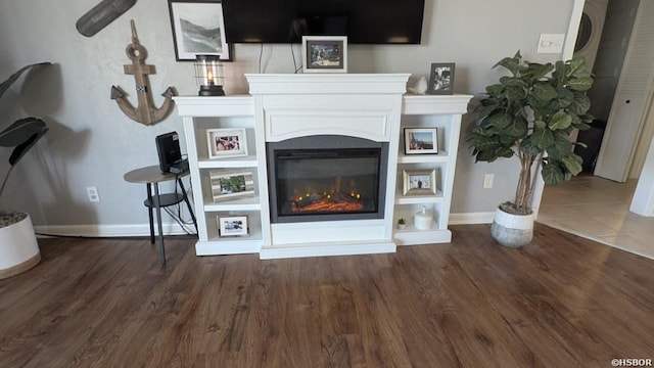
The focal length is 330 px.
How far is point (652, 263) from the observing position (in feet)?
7.32

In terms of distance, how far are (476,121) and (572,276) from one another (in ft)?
4.04

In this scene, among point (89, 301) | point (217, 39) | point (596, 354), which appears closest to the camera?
point (596, 354)

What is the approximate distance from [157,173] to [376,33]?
5.67 feet

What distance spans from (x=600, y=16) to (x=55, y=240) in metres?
5.94

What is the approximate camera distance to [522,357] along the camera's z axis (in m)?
1.49

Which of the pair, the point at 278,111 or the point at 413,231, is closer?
the point at 278,111

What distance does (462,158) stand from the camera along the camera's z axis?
8.80 ft

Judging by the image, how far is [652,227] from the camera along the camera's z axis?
273 cm

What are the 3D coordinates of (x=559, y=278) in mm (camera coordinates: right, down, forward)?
(1441, 586, 2057)

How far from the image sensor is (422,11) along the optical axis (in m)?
2.22

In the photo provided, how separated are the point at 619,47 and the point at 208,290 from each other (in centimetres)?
491

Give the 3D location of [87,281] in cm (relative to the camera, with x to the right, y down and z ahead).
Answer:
(-146, 60, 203)

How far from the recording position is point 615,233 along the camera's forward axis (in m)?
2.63

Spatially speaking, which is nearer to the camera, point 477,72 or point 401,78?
point 401,78

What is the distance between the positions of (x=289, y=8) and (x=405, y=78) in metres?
0.86

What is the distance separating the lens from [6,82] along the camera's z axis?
1966 mm

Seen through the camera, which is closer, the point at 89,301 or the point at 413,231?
the point at 89,301

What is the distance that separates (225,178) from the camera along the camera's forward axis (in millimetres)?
2320

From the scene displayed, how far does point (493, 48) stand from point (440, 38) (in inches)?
16.1

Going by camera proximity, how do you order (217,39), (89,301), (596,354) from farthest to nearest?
(217,39), (89,301), (596,354)

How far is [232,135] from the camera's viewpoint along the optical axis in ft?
7.41

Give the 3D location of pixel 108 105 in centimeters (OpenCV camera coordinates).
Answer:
(-152, -54, 231)
